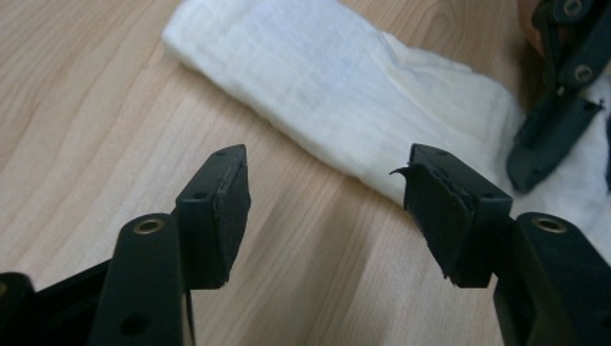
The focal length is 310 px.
Q: distance between the surface at (212, 71) and the cloth at (346, 87) (cm)? 6.1
Determine the distance from the surface at (65, 134) to the surface at (313, 300). I need it in cm. 12.1
In this photo, does the cloth at (346, 87) lie less than 8.7 cm from the point the shot was taken from? No
